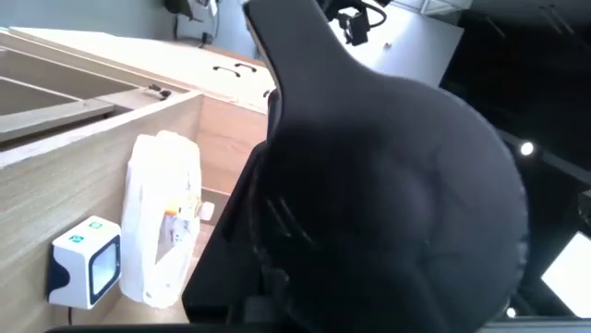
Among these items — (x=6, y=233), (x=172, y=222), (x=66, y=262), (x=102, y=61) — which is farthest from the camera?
(x=102, y=61)

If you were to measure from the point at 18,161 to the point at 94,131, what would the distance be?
136 millimetres

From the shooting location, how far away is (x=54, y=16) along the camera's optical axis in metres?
1.218

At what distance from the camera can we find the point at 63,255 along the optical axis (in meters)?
0.429

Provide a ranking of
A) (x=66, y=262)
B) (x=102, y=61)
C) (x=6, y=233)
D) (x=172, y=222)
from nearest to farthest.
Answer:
(x=6, y=233)
(x=66, y=262)
(x=172, y=222)
(x=102, y=61)

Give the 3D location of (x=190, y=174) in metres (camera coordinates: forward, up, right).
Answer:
(0.685, -0.023, -0.237)

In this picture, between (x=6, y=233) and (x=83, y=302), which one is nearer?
(x=6, y=233)

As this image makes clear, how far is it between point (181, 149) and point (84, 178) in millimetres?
174

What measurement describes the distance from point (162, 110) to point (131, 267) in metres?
0.344

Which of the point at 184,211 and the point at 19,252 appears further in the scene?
the point at 184,211

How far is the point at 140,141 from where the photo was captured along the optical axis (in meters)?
0.588

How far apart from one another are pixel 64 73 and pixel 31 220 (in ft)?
2.390

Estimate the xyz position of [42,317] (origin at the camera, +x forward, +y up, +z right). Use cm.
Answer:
(46.4, -23.9, -39.4)

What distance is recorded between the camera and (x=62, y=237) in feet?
1.448

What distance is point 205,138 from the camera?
3.353ft

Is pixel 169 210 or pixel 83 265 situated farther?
pixel 169 210

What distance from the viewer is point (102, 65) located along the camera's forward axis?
3.086 ft

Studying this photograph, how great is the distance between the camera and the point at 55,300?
45.0 centimetres

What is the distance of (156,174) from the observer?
0.578m

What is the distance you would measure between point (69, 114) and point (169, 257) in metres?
0.357

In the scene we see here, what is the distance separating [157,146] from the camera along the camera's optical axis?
0.578 m

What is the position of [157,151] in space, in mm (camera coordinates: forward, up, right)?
(575, 25, -263)

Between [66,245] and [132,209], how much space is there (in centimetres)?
15.4
